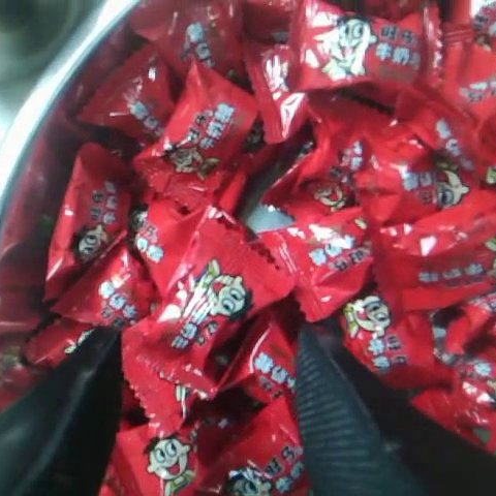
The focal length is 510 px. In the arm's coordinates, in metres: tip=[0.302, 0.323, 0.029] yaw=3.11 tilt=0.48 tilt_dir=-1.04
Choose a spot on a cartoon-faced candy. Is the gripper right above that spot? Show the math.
Cartoon-faced candy: at (345, 43)
Spot straight below the gripper: (225, 349)
Error right in the image ≈ 0.031 m
Error up in the image ≈ 0.079 m
Image right, in the arm's axes = (cos(yaw), sin(yaw)) = (cos(3.11), sin(3.11)) = (-1.000, 0.032)
Image up, in the arm's axes = (-sin(yaw), cos(yaw)) = (-0.032, -1.000)
Move = error right × image right + error up × image up = 0.031 × (-1.000, 0.032) + 0.079 × (-0.032, -1.000) = (-0.034, -0.078) m
Target = tip + move = (0.302, 0.323) + (-0.034, -0.078) = (0.268, 0.245) m
Distance to move = √((-0.034)² + (-0.078)²) = 0.085 m
Lined up (within 0.02 m)? 0.085 ≥ 0.02, so no
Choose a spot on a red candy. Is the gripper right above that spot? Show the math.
Red candy: at (97, 198)
Spot straight below the gripper: (225, 349)
Error right in the image ≈ -0.040 m
Error up in the image ≈ 0.041 m
Image right, in the arm's axes = (cos(yaw), sin(yaw)) = (cos(3.11), sin(3.11)) = (-1.000, 0.032)
Image up, in the arm's axes = (-sin(yaw), cos(yaw)) = (-0.032, -1.000)
Move = error right × image right + error up × image up = -0.040 × (-1.000, 0.032) + 0.041 × (-0.032, -1.000) = (0.039, -0.042) m
Target = tip + move = (0.302, 0.323) + (0.039, -0.042) = (0.341, 0.281) m
Distance to move = √(0.039² + (-0.042)²) = 0.057 m
Lined up (within 0.02 m)? 0.057 ≥ 0.02, so no
